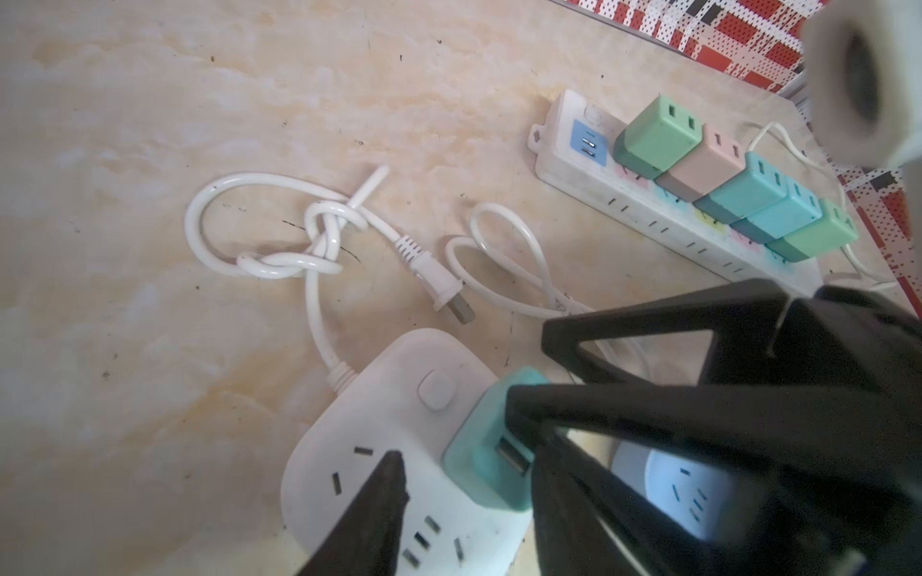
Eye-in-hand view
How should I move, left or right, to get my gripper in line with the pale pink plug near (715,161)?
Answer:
right
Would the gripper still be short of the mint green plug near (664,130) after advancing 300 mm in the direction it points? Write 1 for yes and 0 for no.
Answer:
0
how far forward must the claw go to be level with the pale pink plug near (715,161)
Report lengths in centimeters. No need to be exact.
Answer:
19
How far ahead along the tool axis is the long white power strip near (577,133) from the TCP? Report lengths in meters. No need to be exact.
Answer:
0.22
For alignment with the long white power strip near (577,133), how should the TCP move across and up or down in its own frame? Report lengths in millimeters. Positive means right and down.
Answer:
[90, -72]
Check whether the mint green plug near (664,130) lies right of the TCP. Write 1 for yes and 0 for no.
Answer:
1
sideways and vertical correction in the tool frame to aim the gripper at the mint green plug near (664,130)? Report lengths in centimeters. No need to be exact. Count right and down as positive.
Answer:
[14, -8]
